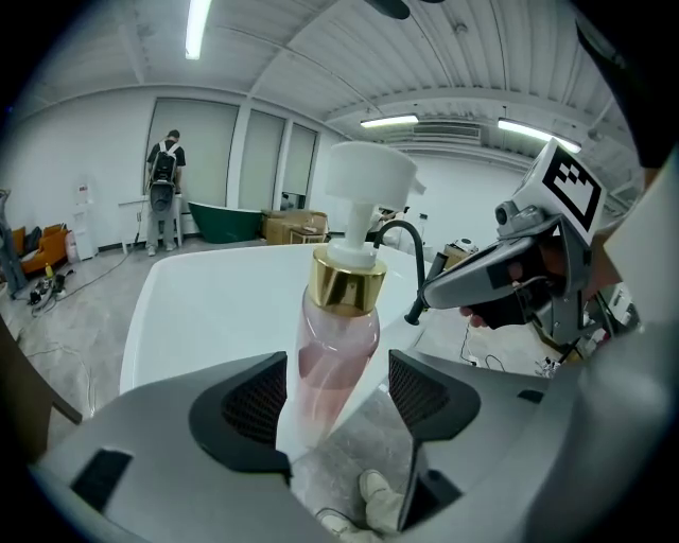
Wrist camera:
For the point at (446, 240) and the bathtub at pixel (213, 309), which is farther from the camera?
Looking at the point at (446, 240) and the bathtub at pixel (213, 309), the one further back is the point at (446, 240).
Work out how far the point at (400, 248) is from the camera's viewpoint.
From the viewpoint of this photo, the point at (400, 248) is 3.7 metres away.
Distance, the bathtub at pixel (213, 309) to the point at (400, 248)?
Measured in 3D, the distance from the bathtub at pixel (213, 309) to the point at (400, 248) is 3.9 metres.
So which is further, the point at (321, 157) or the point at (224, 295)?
Of the point at (321, 157) and the point at (224, 295), the one sitting further away is the point at (321, 157).
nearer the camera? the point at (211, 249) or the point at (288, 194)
Of the point at (211, 249) and the point at (288, 194), nearest the camera position is the point at (211, 249).
